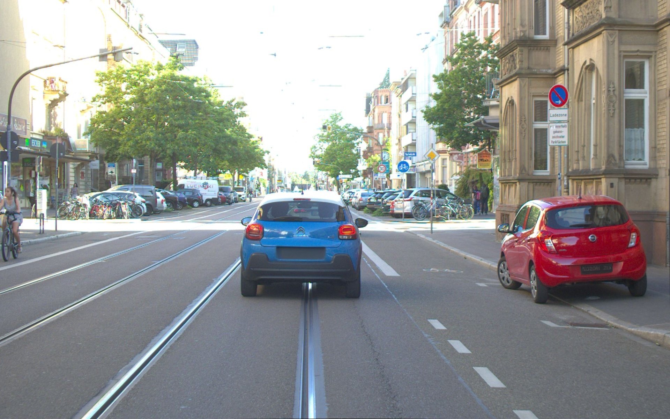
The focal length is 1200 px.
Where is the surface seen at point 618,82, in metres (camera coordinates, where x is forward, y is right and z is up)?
(22.64, 5.42, 2.31)

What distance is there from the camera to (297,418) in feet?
26.6

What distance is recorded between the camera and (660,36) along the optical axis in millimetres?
22673

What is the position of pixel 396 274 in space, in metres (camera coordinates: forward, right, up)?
(21.51, 1.14, -1.24)

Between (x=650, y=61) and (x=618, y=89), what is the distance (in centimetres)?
91

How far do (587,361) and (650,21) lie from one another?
1294cm

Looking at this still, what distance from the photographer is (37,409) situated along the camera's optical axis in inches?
323

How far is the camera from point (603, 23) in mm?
23862

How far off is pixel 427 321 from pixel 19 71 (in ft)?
99.8

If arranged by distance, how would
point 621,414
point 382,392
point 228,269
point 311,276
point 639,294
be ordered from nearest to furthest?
point 621,414, point 382,392, point 311,276, point 639,294, point 228,269

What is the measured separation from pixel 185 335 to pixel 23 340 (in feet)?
5.40

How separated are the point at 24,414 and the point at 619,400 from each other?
4.32 metres

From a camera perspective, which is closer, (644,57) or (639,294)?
(639,294)

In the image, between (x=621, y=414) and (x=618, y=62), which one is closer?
(x=621, y=414)

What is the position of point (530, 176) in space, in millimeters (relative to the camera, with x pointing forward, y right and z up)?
(32030, 5299, 751)

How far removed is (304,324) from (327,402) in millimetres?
4922

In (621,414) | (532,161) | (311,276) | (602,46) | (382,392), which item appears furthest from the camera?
(532,161)

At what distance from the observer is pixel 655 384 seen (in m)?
9.86

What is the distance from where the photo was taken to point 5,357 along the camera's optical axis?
10823 millimetres

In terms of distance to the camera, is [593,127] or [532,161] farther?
[532,161]

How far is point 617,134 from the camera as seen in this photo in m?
22.7

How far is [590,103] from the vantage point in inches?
999

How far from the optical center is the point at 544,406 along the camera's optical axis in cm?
852
